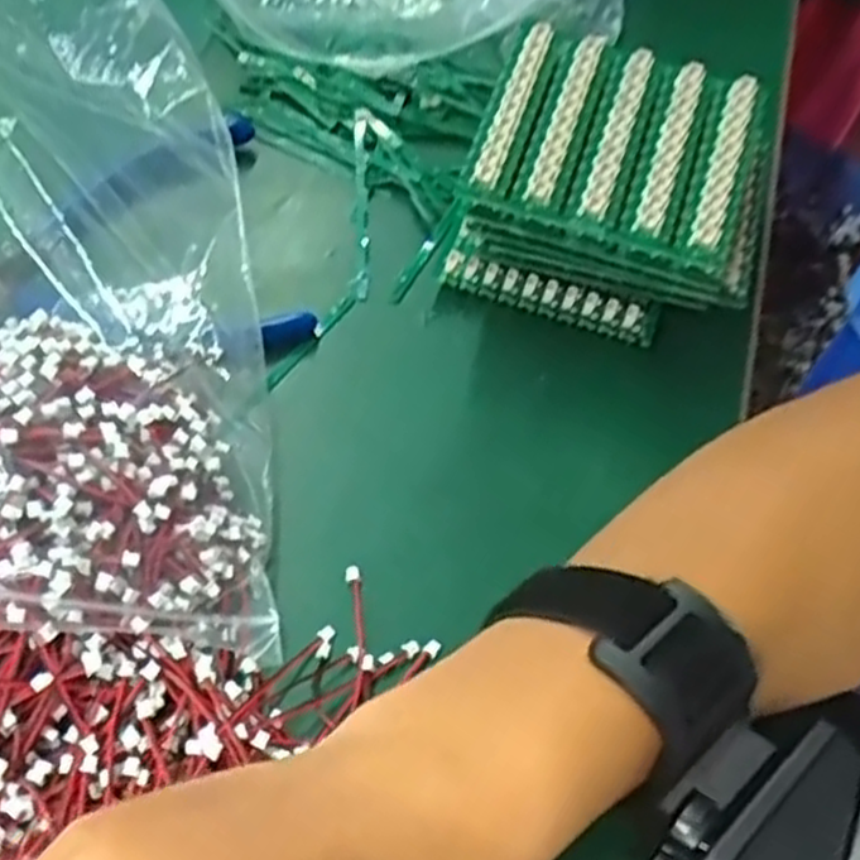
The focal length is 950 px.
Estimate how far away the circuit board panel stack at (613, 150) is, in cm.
33.8
